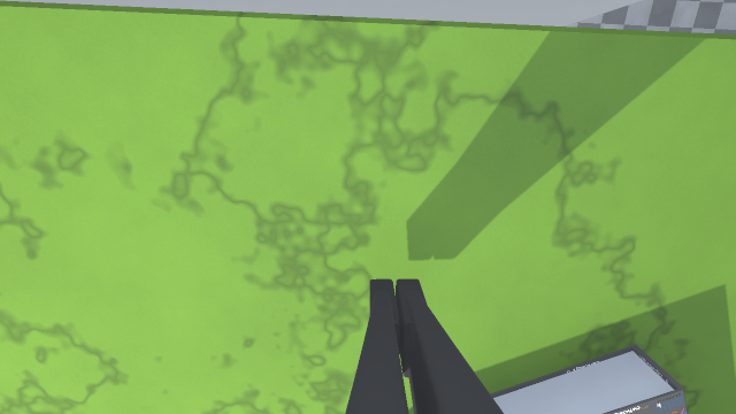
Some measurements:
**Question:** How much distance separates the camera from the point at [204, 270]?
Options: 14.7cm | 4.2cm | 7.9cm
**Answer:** 14.7cm

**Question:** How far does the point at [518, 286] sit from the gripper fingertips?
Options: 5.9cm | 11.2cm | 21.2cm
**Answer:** 5.9cm

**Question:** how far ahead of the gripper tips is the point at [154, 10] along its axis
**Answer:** 0.7cm

